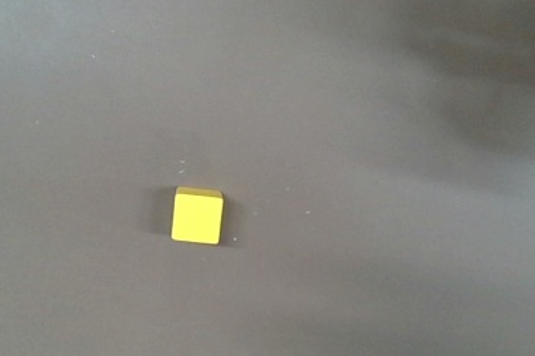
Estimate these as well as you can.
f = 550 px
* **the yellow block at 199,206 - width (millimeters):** 50
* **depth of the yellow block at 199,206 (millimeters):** 568
